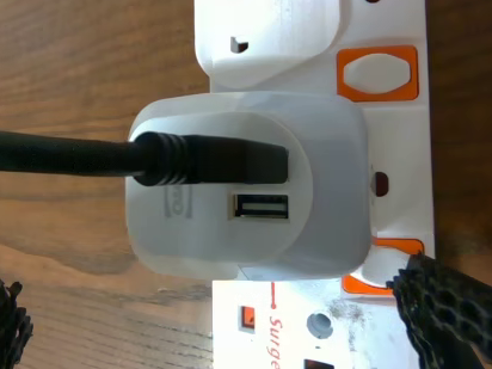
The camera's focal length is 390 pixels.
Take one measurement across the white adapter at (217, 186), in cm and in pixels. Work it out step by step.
Physical size ≈ 6.2 cm
Edge pixels: (127, 186), (368, 186)
Apparent size = 368 - 127 = 241 px
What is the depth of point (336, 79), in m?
0.112
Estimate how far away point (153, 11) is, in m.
0.178
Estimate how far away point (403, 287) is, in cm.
8.9
